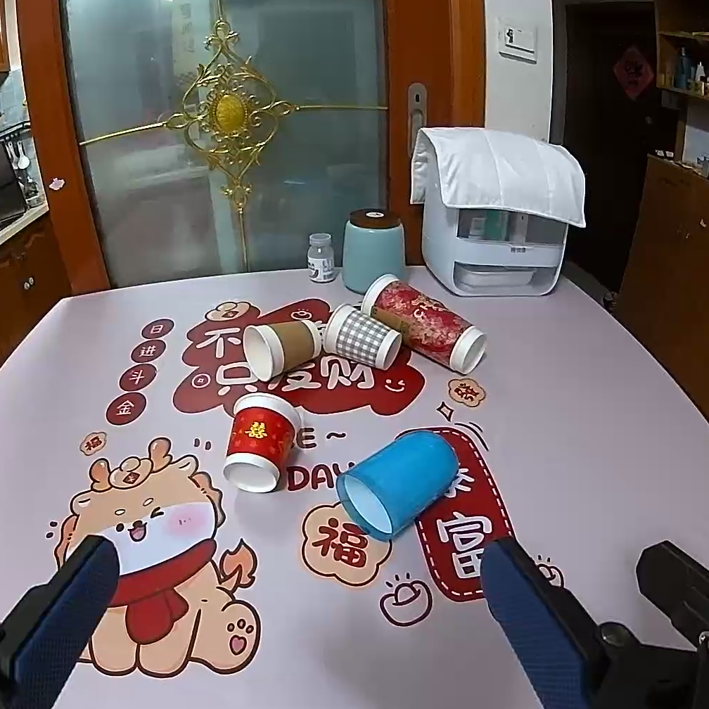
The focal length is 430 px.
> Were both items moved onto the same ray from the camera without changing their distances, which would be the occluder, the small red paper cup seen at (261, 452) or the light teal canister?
the small red paper cup
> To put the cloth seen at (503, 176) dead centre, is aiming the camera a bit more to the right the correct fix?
yes
